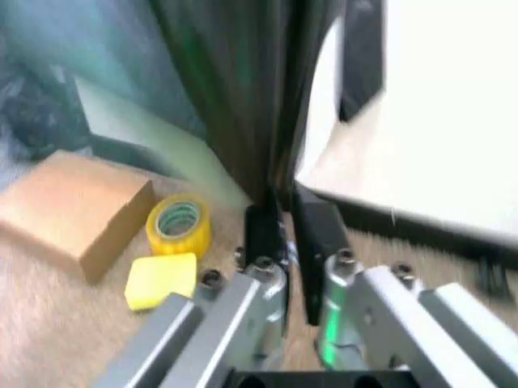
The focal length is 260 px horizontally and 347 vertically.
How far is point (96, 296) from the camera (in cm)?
46.1
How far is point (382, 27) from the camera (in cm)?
35.5
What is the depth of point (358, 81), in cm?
36.6
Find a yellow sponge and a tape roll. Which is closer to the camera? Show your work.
Yellow sponge: at (157, 276), depth: about 45.0 cm
Tape roll: at (179, 221), depth: about 54.4 cm
Depths: 45.0 < 54.4
Closer to the camera: yellow sponge
